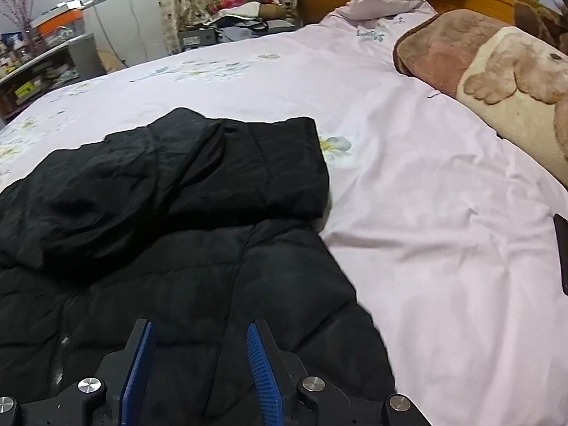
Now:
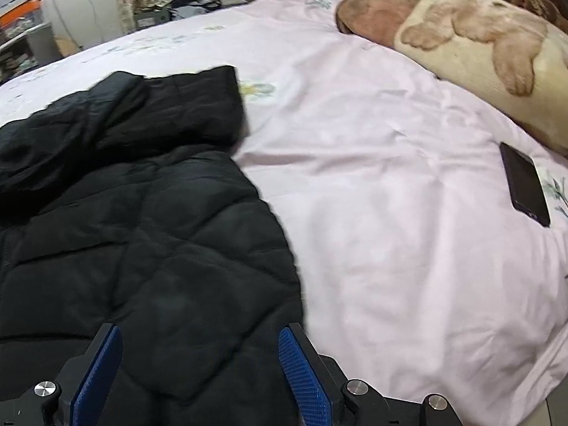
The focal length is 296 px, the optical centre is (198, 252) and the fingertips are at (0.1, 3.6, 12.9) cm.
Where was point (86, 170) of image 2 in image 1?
[157, 235]
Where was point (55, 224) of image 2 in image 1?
[125, 306]
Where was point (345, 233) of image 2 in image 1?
[431, 341]
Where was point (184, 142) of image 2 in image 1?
[270, 216]
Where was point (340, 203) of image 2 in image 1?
[427, 305]
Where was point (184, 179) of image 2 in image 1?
[278, 271]
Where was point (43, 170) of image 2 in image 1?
[109, 236]
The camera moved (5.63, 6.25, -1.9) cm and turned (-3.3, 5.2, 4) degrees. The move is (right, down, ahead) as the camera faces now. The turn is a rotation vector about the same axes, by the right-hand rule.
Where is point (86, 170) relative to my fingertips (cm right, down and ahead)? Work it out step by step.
Same point in image 1: (157, 235)
Lens distortion: too large to triangulate
Estimated depth ≈ 30.7 cm
Right of the camera ≈ -12.6 cm
Down from the camera ≈ -9.2 cm
Offset = (right, down, depth) - fingertips = (-12.6, -9.2, 30.7) - (0.1, 3.6, 12.9) = (-12.7, -12.8, 17.8) cm
Would the fingertips close on that exact spot? no
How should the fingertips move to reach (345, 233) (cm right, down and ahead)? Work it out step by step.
Same point in image 1: (431, 341)
Lens distortion: too large to triangulate
Estimated depth ≈ 21.6 cm
Right of the camera ≈ 11.7 cm
Down from the camera ≈ -1.5 cm
Offset = (right, down, depth) - fingertips = (11.7, -1.5, 21.6) - (0.1, 3.6, 12.9) = (11.6, -5.1, 8.7) cm
Would the fingertips close on that exact spot? no
